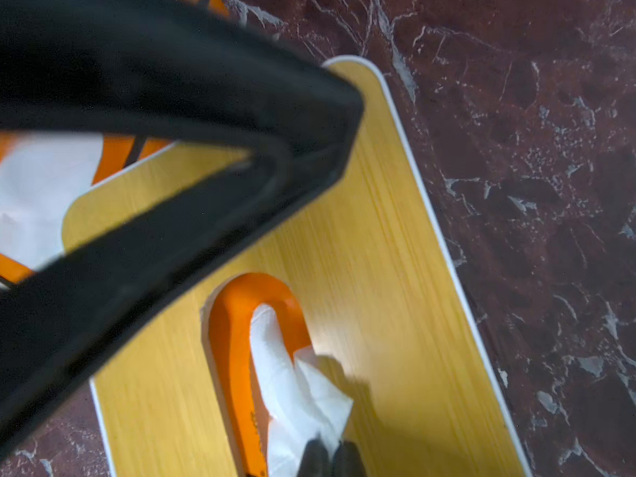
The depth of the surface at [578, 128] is 21 centimetres.
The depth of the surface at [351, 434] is 10 centimetres.
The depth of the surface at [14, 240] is 16 centimetres.
